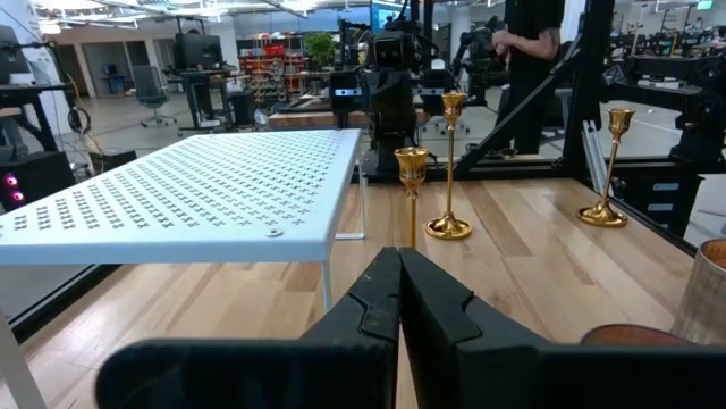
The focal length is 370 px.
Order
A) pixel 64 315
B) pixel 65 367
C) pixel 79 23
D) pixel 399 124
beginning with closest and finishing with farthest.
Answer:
pixel 65 367 < pixel 64 315 < pixel 399 124 < pixel 79 23

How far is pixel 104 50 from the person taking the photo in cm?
394.0

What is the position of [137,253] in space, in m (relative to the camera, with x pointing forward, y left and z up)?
(0.210, 0.131, -0.026)

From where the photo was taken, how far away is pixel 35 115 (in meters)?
3.620

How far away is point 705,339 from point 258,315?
393mm

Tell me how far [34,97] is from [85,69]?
0.640 meters

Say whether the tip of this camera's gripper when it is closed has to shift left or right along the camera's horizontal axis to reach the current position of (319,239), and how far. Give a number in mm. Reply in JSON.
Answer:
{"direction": "left", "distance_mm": 35}

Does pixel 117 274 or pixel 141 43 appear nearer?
pixel 117 274

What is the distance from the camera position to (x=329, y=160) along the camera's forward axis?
1.169 feet

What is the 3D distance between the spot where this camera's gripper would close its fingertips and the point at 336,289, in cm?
32.6

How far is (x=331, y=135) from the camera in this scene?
0.468m

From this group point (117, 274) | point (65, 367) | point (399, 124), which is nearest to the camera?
point (65, 367)

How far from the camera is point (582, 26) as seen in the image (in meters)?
0.647

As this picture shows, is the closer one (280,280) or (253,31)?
(280,280)

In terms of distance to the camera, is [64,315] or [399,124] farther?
[399,124]

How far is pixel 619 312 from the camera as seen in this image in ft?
1.175

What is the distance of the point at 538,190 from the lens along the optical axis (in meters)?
0.685

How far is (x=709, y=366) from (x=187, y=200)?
293mm

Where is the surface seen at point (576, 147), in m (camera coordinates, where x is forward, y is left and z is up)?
(0.723, -0.418, 0.121)

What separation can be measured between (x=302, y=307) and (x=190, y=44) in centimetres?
432.8

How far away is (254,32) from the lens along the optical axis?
152.95 inches

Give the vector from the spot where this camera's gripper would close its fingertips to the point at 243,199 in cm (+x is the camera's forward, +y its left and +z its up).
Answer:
(16.1, 10.0, 2.6)

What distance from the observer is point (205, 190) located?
296mm

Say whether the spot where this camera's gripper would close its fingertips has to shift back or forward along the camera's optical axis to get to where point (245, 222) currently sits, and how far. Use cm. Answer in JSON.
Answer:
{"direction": "forward", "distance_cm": 12.1}

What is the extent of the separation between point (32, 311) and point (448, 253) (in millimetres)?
475

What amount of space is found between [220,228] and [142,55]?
473.3 centimetres

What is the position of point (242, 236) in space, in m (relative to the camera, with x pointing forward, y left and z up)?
(0.209, 0.070, -0.016)
